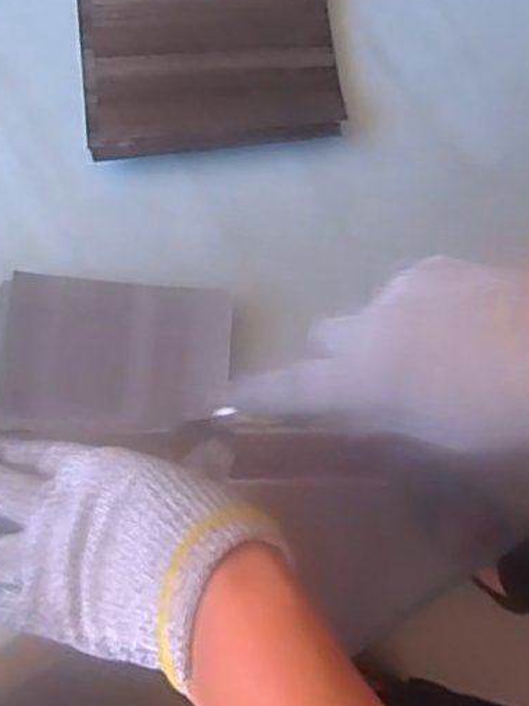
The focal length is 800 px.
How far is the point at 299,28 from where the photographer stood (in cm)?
47.2

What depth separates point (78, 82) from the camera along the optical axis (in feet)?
1.49

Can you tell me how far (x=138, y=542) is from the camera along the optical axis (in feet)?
1.07

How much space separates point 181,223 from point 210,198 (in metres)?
0.02

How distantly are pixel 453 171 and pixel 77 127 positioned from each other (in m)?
0.22

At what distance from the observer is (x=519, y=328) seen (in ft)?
1.03

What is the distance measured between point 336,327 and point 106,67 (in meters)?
0.22

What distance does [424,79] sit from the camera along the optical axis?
1.600 feet

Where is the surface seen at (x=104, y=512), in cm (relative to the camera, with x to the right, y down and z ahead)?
(-6.7, 6.5, 33.7)

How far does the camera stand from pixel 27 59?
45.8 centimetres

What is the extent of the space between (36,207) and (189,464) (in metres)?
0.17

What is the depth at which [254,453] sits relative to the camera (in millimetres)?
419

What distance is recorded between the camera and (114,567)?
32.8cm

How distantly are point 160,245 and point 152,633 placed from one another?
0.688 ft

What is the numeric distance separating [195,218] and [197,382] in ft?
0.32

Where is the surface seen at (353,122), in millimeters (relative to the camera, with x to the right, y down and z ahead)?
(52, -135, 463)

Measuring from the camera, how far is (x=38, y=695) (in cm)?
40.1

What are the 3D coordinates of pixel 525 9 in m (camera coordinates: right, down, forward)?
(0.167, -0.221, 0.507)
